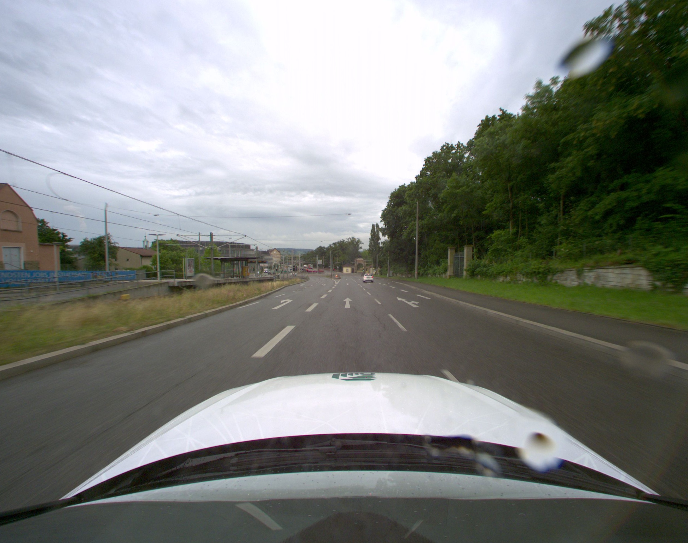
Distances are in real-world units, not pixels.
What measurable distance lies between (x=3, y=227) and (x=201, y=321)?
47.2m

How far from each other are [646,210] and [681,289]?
25.6 feet

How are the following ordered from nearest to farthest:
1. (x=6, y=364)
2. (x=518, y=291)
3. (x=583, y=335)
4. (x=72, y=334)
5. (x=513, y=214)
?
(x=6, y=364), (x=583, y=335), (x=72, y=334), (x=518, y=291), (x=513, y=214)

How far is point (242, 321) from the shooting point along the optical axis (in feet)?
30.2

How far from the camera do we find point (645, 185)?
12077mm

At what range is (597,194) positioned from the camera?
53.6ft

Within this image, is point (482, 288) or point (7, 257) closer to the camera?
point (482, 288)

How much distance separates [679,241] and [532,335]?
10.1 meters

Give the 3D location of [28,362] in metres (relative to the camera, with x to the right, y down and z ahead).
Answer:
(-5.28, 1.51, 4.57)

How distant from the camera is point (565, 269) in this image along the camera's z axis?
47.7 feet

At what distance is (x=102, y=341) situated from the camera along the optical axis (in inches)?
237

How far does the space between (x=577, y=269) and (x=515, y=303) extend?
5.55 m

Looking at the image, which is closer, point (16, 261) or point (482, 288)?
point (482, 288)

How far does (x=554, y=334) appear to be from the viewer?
20.3ft

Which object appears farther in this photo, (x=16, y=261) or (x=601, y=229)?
(x=16, y=261)

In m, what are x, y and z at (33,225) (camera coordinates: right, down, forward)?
(-44.85, -6.52, 39.55)

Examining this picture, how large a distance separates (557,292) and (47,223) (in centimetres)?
8929

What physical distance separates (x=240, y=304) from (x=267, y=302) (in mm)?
2069

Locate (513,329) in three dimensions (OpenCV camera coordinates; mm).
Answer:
(4555, 1538, 6996)

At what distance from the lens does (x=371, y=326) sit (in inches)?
312

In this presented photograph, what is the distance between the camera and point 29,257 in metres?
38.7

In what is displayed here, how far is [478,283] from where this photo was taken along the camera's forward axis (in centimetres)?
2153

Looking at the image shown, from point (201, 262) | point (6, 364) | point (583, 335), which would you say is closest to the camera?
point (6, 364)
